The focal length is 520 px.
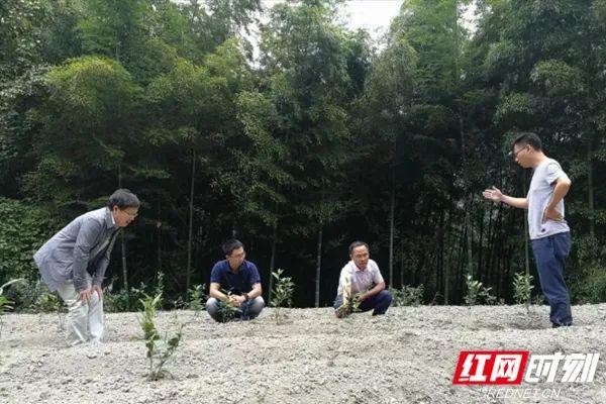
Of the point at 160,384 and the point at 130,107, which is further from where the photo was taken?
the point at 130,107

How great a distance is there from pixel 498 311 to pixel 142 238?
6.33 m

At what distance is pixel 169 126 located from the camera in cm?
790

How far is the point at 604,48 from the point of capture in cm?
697

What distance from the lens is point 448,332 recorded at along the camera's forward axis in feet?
10.9

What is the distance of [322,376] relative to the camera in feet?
7.55

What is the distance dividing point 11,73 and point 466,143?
759 centimetres

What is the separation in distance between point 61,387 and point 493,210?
30.0 ft

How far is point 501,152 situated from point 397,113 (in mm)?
1805

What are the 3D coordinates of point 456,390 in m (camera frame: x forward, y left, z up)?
(2.33, -0.69, -0.85)

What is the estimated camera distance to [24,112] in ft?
29.2

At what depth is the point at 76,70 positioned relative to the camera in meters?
6.77

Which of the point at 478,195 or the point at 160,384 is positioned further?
the point at 478,195

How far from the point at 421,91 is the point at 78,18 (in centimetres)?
559

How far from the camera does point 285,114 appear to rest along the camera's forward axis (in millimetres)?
7773

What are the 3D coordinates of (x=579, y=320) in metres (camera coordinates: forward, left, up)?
(4.32, -2.30, -0.99)

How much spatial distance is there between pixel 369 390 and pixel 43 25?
8.88 m

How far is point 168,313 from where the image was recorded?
5473mm

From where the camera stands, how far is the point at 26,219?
8.09 m

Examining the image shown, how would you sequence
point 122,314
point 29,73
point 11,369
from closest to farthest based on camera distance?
1. point 11,369
2. point 122,314
3. point 29,73

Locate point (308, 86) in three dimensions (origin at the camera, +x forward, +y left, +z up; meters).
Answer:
(7.80, -0.08, 1.74)

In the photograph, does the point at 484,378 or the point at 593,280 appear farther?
the point at 593,280

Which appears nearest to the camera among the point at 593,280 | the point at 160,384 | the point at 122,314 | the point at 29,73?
the point at 160,384
